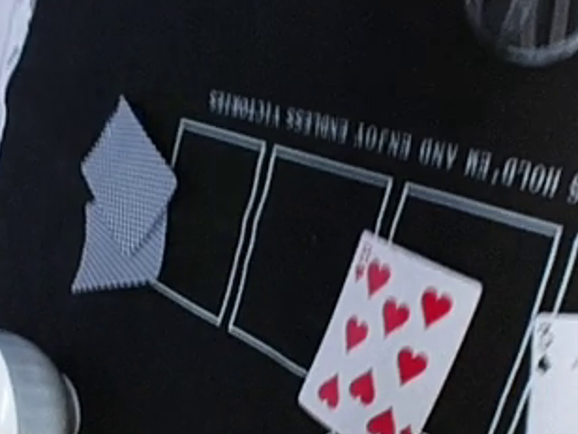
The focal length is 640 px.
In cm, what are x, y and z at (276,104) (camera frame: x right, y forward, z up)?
(-0.6, 31.6, 5.6)

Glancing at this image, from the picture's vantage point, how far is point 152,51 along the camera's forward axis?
0.387m

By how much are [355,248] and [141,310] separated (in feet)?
0.506

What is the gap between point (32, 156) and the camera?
1.574 ft

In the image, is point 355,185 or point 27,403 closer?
point 355,185

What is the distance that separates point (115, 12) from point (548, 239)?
33.0 cm

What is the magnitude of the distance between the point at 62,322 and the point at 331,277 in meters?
0.234

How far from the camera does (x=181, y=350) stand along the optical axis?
346 millimetres

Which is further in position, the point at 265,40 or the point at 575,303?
the point at 265,40

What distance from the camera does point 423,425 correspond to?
25.0 cm

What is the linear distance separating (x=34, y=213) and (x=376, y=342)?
1.037 feet

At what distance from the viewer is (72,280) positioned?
16.81 inches

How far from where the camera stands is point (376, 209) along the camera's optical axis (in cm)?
27.4

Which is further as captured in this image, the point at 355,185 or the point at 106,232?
the point at 106,232

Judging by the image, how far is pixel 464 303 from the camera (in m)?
0.243

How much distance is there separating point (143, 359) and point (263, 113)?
162 mm

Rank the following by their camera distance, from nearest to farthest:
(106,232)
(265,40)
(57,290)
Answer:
(265,40) < (106,232) < (57,290)

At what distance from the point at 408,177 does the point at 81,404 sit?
10.92 inches

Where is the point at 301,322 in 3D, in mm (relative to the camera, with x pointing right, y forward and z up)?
(6, 295, -49)

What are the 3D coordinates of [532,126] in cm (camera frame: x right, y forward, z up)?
(9.3, 23.0, 3.2)

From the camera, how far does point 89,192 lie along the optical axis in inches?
16.51

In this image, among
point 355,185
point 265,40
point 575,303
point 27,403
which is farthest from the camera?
point 27,403

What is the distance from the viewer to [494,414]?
23.1 cm
